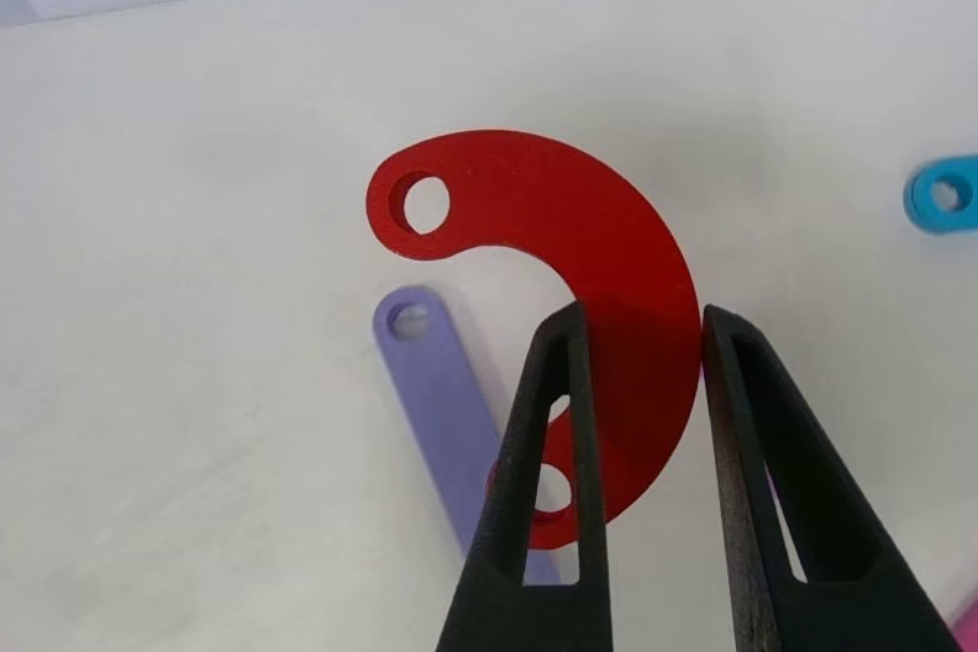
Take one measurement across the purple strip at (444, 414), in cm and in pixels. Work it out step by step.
True span ≈ 1.9 cm
Edges: (412, 428), (485, 397)
Span in pixels = √((485 − 412)² + (428 − 397)²) = 79 px
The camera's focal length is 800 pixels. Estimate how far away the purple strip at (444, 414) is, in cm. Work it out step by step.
Depth = focal length × true span / span in pixels = 800 × 1.9 / 79 = 19.2 cm
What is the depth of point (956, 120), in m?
0.21
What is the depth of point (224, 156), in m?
0.21
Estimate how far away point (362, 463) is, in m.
0.20
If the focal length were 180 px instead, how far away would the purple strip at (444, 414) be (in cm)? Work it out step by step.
Depth = focal length × true span / span in pixels = 180 × 1.9 / 79 = 4.3 cm
